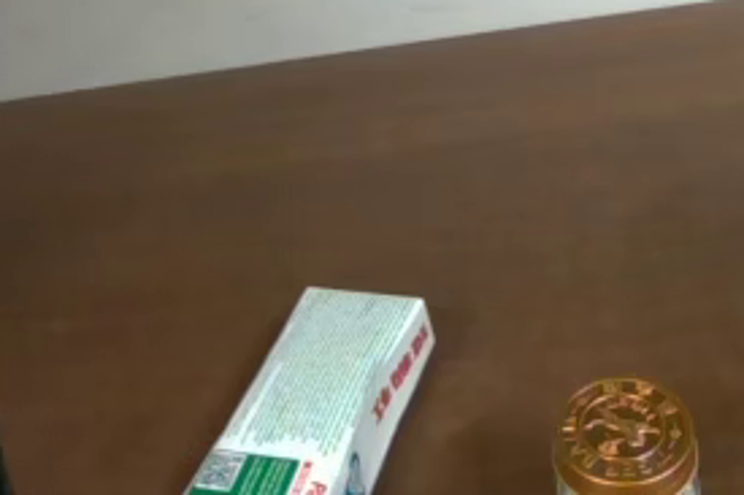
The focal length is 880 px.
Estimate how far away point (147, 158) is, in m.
0.538
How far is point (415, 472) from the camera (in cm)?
30.2
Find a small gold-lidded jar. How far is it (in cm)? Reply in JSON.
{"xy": [623, 436], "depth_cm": 23.9}
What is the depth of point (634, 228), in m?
0.402
